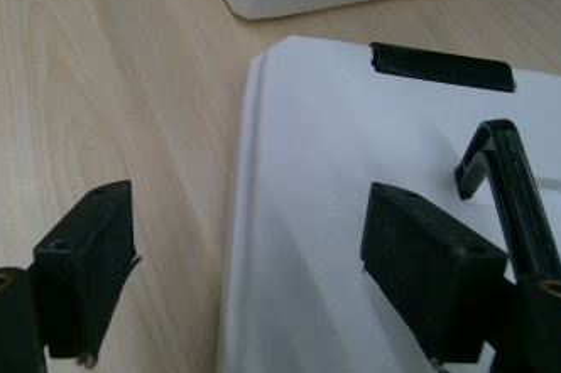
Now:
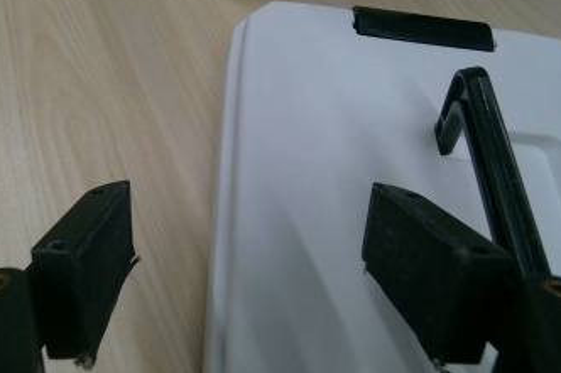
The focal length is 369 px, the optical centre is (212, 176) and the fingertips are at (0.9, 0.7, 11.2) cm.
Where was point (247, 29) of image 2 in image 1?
[265, 62]
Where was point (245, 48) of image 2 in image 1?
[263, 81]
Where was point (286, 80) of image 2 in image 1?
[304, 117]
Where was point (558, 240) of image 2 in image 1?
out of view
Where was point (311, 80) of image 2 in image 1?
[329, 118]
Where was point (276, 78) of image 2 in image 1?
[294, 115]
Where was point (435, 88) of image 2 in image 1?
[454, 130]
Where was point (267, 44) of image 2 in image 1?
[286, 80]
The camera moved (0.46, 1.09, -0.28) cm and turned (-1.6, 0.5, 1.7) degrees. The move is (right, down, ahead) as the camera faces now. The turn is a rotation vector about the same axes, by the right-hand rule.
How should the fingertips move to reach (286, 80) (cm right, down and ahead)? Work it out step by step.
Same point in image 1: (304, 117)
Lens distortion: small
Corrected for the turn = (304, 117) rotated by (1.6, -0.5, -1.7) degrees = (299, 104)
Parallax in y = 104 − 80 = 24 px
Pixels from centre = 104 − 176 = -72 px
Depth = (focal length × move down − pixels from centre × move ahead) ÷ parallax = (369 × 1.09 − (-72) × (-0.28)) ÷ 24 = (402.21 − 20.16) ÷ 24 = 382.05 ÷ 24 = 15.9 cm
Right of the camera = (x − centre x) × depth ÷ focal length = (286 − 212) × 15.9 ÷ 369 = 3.2 cm
Down from the camera = (y − centre y) × depth ÷ focal length = (80 − 176) × 15.9 ÷ 369 = -4.1 cm
Offset = (right, down, depth) − fingertips = (3.2, -4.1, 15.9) − (0.9, 0.7, 11.2) = (2.3, -4.8, 4.7) cm
Between the fingers? no
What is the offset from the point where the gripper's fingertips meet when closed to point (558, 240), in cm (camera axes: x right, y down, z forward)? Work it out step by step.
Same point in image 1: out of view, so can't triangulate
Depth by eye ≈ 14.2 cm
Right of the camera ≈ 13.5 cm
Down from the camera ≈ 2.5 cm
Offset = (right, down, depth) − fingertips = (13.5, 2.5, 14.2) − (0.9, 0.7, 11.2) = (12.6, 1.8, 3.0) cm
Between the fingers? no
